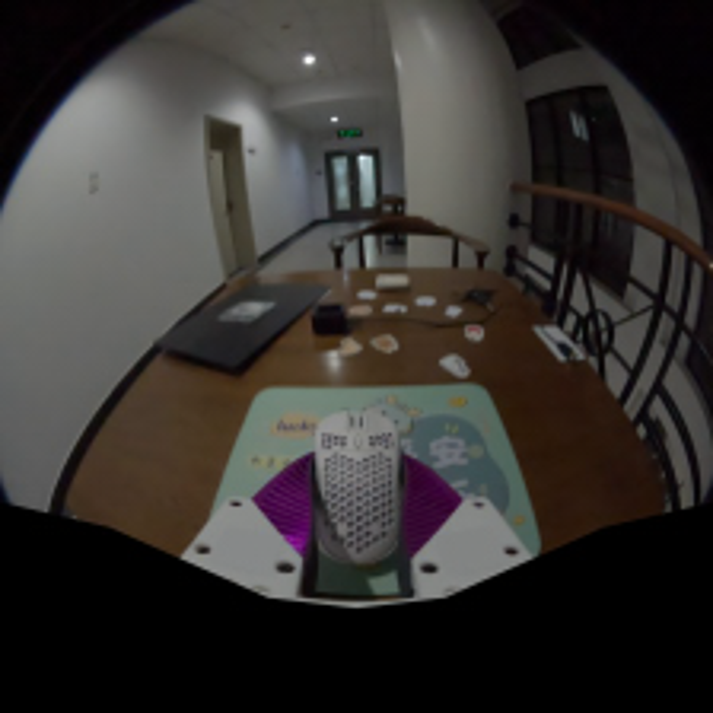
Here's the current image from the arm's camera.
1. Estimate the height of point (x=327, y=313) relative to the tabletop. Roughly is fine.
30 mm
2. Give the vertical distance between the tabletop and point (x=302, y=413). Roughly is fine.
0 mm
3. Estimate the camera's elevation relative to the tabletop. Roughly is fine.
213 mm
